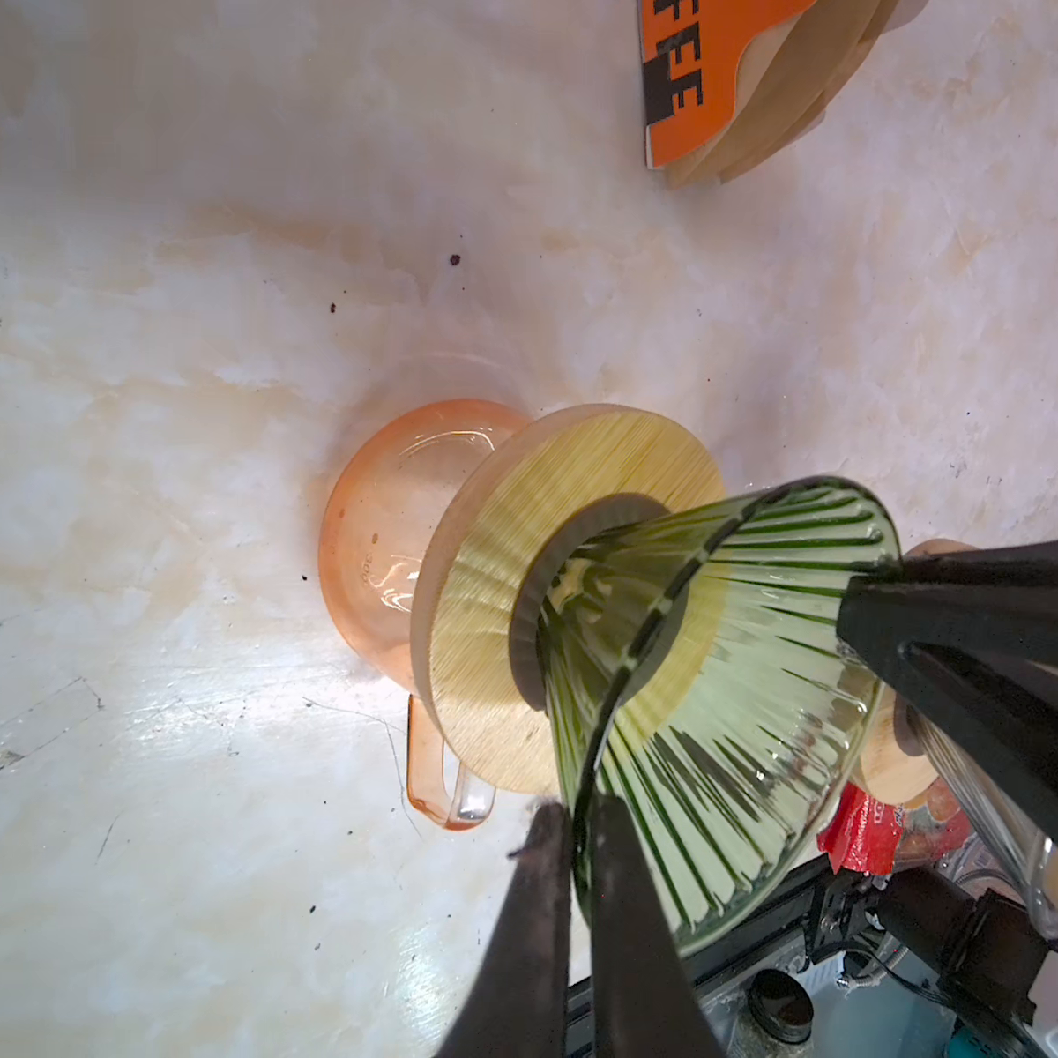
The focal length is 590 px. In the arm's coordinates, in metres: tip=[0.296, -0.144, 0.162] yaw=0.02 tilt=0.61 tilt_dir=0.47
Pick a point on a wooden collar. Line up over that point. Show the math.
Wooden collar: pixel (510, 583)
Where the gripper would land: (451, 697)
Error right in the picture ≈ 0.014 m
Error up in the picture ≈ 0.024 m
Picture right, in the arm's axes = (cos(yaw), sin(yaw)) = (cos(0.02), sin(0.02)) = (1.000, 0.020)
Picture up, in the arm's axes = (-sin(yaw), cos(yaw)) = (-0.020, 1.000)
Move = error right · picture right + error up · picture up = 0.014 · (1.000, 0.020) + 0.024 · (-0.020, 1.000) = (0.014, 0.024) m
Goal = tip + move = (0.296, -0.144) + (0.014, 0.024) = (0.310, -0.120) m
Distance to move = √(0.014² + 0.024²) = 0.028 m
Lined up before the move (within 0.02 m)? 0.028 ≥ 0.02, so no
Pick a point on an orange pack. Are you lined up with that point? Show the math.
Orange pack: pixel (691, 71)
Where the gripper would land: (451, 697)
Error right in the picture ≈ 0.131 m
Error up in the picture ≈ 0.172 m
Picture right, in the arm's axes = (cos(yaw), sin(yaw)) = (cos(0.02), sin(0.02)) = (1.000, 0.020)
Picture up, in the arm's axes = (-sin(yaw), cos(yaw)) = (-0.020, 1.000)
Move = error right · picture right + error up · picture up = 0.131 · (1.000, 0.020) + 0.172 · (-0.020, 1.000) = (0.128, 0.175) m
Goal = tip + move = (0.296, -0.144) + (0.128, 0.175) = (0.424, 0.031) m
Distance to move = √(0.128² + 0.175²) = 0.217 m
Lined up (within 0.02 m)? 0.217 ≥ 0.02, so no
